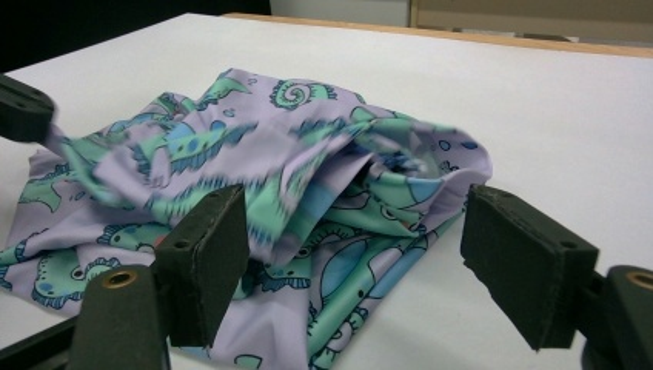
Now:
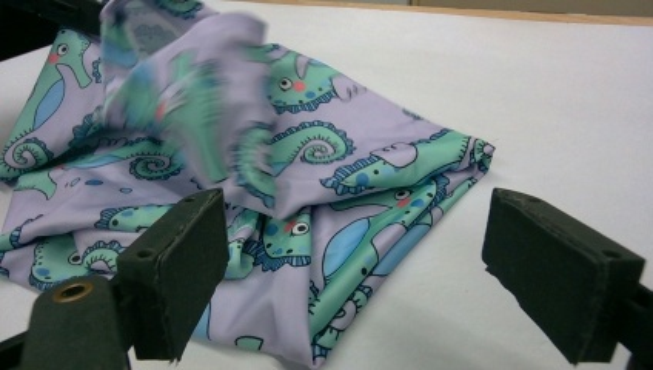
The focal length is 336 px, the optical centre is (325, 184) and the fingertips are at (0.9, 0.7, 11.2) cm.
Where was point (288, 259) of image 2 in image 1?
[289, 281]
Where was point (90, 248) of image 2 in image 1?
[90, 265]
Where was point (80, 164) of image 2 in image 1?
[84, 177]
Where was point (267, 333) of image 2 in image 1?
[266, 352]
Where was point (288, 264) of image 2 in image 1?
[289, 285]
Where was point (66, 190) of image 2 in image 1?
[71, 204]
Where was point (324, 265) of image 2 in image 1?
[322, 288]
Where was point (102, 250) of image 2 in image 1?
[104, 266]
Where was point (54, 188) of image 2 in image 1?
[59, 201]
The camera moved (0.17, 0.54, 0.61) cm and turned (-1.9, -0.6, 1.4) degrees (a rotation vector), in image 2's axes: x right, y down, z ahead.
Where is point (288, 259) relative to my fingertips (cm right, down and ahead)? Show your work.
In image 1: (289, 281)
Lens distortion: small, but there's too little parallax to triangulate reliably
Depth ≈ 14.1 cm
Right of the camera = (x − centre x) × depth ÷ focal length = (288 − 325) × 14.1 ÷ 336 = -1.6 cm
Down from the camera = (y − centre y) × depth ÷ focal length = (259 − 184) × 14.1 ÷ 336 = 3.1 cm
Offset = (right, down, depth) − fingertips = (-1.6, 3.1, 14.1) − (0.9, 0.7, 11.2) = (-2.5, 2.4, 2.9) cm
If I closed now, would that point be between the fingertips? no
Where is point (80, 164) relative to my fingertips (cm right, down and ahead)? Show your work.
In image 1: (84, 177)
Lens distortion: small
With the camera's turn undone = (84, 177) rotated by (1.9, 0.6, -1.4) degrees = (89, 172)
Disparity in x = 89 − 80 = 9 px, too small to triangulate
Depth ≈ 20.9 cm
Right of the camera ≈ -15.4 cm
Down from the camera ≈ -1.3 cm
Offset = (right, down, depth) − fingertips = (-15.4, -1.3, 20.9) − (0.9, 0.7, 11.2) = (-16.3, -2.0, 9.7) cm
If I closed now, would that point be between the fingertips? no
